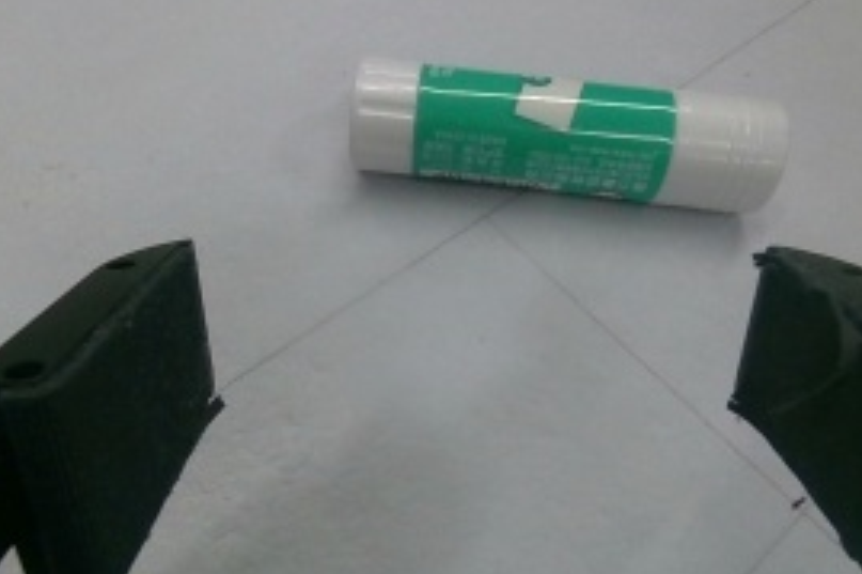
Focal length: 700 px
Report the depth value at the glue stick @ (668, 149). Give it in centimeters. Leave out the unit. 14.9
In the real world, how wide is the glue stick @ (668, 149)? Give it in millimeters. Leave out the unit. 23
